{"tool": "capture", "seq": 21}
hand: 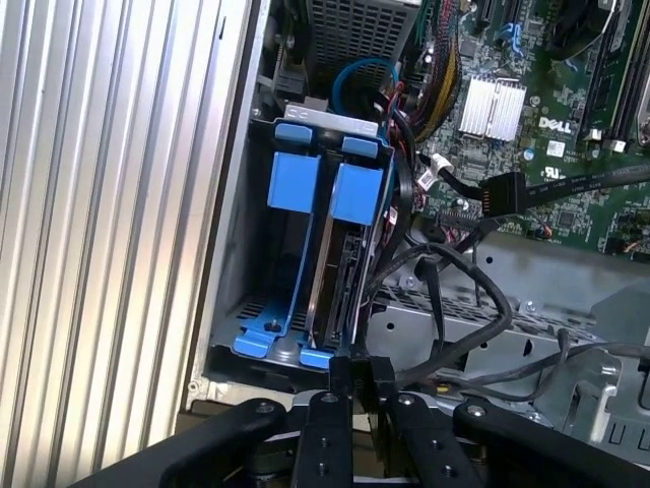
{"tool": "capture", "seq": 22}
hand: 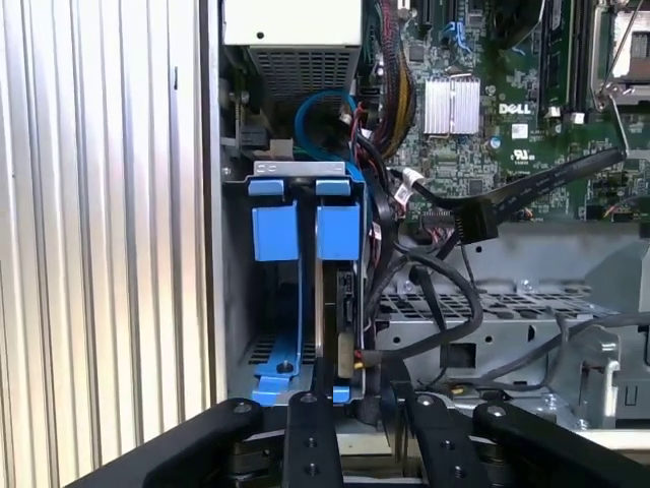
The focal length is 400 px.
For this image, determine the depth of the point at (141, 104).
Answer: 34 cm
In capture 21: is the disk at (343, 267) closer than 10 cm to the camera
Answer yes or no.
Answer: no
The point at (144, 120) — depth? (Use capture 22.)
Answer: 34 cm
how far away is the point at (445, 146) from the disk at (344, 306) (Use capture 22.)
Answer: 19 cm
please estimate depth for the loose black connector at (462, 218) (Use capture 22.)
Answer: 14 cm
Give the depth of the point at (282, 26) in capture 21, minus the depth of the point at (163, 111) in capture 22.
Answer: -14 cm
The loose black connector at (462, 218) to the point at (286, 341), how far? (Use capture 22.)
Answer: 18 cm
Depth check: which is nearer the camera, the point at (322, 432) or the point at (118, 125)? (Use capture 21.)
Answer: the point at (322, 432)
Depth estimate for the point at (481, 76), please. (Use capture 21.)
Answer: 31 cm
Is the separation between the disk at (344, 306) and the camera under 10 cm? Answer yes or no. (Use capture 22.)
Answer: no
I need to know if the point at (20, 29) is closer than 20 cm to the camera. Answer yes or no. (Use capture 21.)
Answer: no
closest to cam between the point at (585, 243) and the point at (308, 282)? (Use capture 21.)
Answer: the point at (308, 282)
